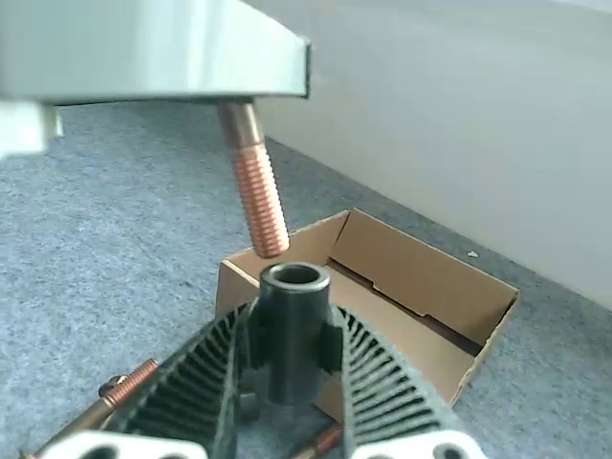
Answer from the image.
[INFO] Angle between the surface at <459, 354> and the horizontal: 0 degrees
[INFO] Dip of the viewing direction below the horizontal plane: 30 degrees
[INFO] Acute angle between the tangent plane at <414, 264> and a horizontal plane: 68 degrees
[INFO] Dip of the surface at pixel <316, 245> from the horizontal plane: 88 degrees
